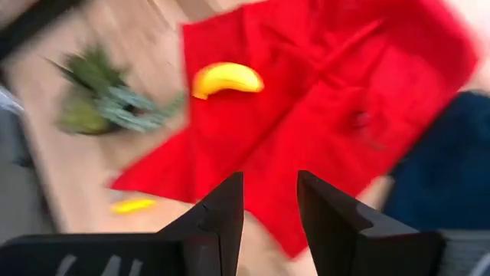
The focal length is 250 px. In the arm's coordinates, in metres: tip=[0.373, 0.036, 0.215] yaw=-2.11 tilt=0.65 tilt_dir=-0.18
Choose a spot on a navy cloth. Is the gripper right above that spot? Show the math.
Navy cloth: pixel (439, 195)
Where the gripper would land: (302, 193)
Gap right in the picture ≈ 0.154 m
Gap up in the picture ≈ -0.004 m
Picture right, in the arm's axes = (cos(yaw), sin(yaw)) = (cos(-2.11), sin(-2.11)) = (-0.513, -0.858)
Picture up, in the arm's axes = (-sin(yaw), cos(yaw)) = (0.858, -0.513)
Move = gap right × picture right + gap up × picture up = 0.154 × (-0.513, -0.858) + (-0.004) × (0.858, -0.513) = (-0.082, -0.130) m
Goal = tip + move = (0.373, 0.036) + (-0.082, -0.130) = (0.291, -0.094) m
Length of the move = √((-0.082)² + (-0.130)²) = 0.154 m
Lined up (within 0.02 m)? 0.154 ≥ 0.02, so no
